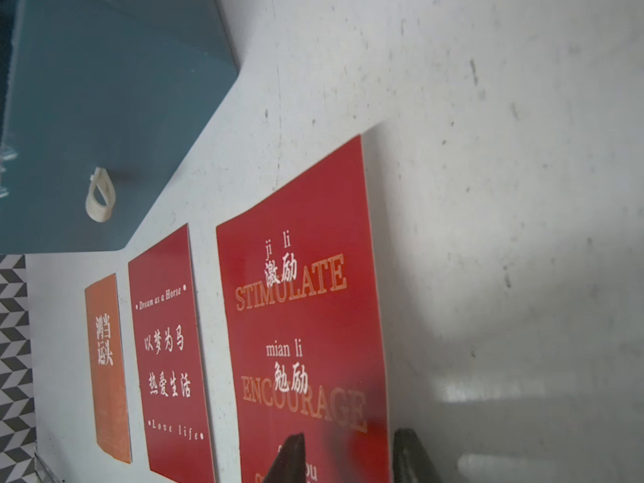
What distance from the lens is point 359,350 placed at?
0.099m

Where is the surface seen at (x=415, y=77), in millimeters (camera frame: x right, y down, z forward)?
(26, -43, 93)

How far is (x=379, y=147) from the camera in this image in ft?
0.327

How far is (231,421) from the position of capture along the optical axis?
5.83 inches

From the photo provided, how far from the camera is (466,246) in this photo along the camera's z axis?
8.3 cm

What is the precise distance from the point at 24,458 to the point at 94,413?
1.507ft

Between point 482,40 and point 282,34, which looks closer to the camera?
point 482,40

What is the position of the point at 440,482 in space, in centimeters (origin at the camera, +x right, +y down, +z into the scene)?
(2.6, 4.9, 6.8)

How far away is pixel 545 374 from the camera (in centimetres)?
7.1

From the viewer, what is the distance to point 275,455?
0.413 feet

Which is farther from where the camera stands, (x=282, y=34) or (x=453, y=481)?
(x=282, y=34)

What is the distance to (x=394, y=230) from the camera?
96mm

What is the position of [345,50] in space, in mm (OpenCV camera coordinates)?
(8, -59, 110)

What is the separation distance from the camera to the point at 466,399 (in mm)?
82

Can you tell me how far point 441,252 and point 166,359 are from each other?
0.578 ft

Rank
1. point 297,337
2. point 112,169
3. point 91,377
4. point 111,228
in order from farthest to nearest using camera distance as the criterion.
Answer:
point 91,377, point 111,228, point 112,169, point 297,337

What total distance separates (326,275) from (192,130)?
107 mm

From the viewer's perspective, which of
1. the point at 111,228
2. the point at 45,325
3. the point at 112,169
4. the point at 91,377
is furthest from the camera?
the point at 45,325

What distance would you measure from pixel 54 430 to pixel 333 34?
556mm

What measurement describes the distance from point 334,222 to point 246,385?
3.19 inches

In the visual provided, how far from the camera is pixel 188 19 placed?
5.38 inches

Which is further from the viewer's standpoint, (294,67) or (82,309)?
(82,309)
